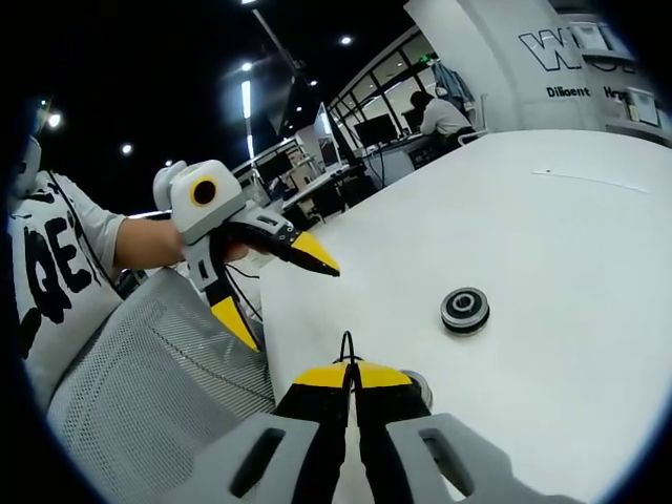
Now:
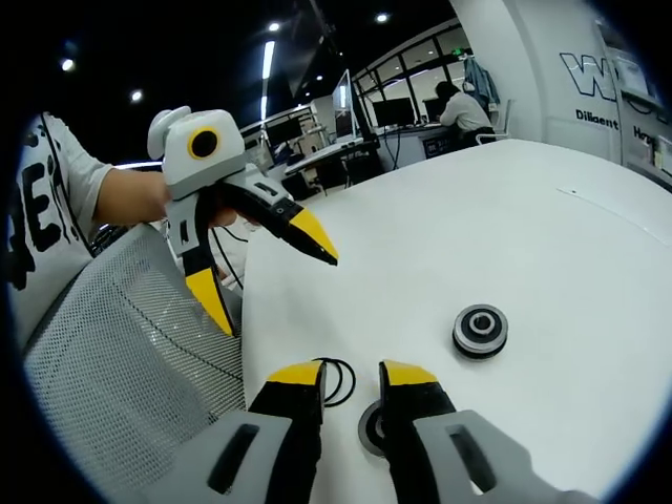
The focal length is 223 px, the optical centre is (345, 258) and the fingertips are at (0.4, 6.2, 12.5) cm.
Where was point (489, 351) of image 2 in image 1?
[473, 323]
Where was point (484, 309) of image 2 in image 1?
[464, 291]
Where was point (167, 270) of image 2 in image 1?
[193, 305]
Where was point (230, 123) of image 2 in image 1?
[224, 170]
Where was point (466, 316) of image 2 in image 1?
[450, 300]
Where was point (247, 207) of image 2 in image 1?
[253, 239]
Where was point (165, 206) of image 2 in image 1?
[182, 250]
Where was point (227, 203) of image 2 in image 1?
[236, 238]
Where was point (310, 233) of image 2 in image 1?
[310, 252]
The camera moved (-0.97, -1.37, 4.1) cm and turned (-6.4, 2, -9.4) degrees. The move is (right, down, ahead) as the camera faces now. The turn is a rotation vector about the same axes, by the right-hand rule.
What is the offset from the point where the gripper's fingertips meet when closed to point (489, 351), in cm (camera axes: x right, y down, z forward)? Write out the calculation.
Match in image 1: (473, 323)
Lens distortion: too large to triangulate
Depth by eye ~ 11.7 cm
Right of the camera ~ 9.6 cm
Down from the camera ~ 6.2 cm
Offset = (right, down, depth) - fingertips = (9.6, 6.2, 11.7) - (0.4, 6.2, 12.5) = (9.2, 0.0, -0.8) cm
Between the fingers? no
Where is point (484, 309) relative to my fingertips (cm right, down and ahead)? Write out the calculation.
Match in image 1: (464, 291)
Lens distortion: too large to triangulate
Depth by eye ~ 14.1 cm
Right of the camera ~ 10.4 cm
Down from the camera ~ 3.9 cm
Offset = (right, down, depth) - fingertips = (10.4, 3.9, 14.1) - (0.4, 6.2, 12.5) = (10.0, -2.3, 1.6) cm
Between the fingers? no
